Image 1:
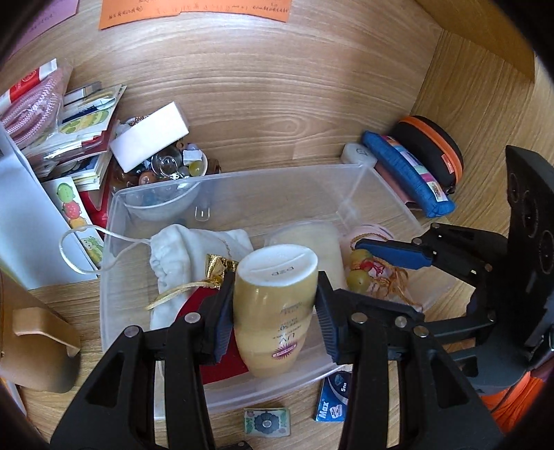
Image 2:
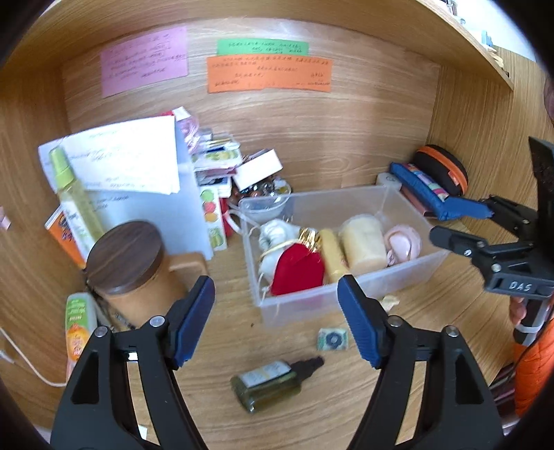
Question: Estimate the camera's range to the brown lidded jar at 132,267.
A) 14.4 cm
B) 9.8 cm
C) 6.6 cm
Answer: A)

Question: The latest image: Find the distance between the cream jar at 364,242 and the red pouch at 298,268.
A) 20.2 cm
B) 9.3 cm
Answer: B)

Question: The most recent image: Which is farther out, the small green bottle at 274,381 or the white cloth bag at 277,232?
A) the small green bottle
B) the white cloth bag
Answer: B)

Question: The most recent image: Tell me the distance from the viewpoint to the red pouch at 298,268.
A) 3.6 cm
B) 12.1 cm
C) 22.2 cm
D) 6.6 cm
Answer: C)

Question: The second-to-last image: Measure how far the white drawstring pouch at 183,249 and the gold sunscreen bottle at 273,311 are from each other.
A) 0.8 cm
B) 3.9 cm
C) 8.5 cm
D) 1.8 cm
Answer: C)

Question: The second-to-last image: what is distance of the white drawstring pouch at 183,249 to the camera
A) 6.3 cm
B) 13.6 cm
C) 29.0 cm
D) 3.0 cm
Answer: B)

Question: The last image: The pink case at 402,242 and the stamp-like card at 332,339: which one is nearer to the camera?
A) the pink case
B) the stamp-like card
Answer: B)

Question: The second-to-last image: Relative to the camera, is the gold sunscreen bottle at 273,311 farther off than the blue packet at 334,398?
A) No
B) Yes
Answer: A)

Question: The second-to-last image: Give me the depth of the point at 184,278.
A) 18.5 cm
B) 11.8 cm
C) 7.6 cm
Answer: B)

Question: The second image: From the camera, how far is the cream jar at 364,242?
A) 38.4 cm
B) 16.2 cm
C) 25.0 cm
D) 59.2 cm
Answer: C)

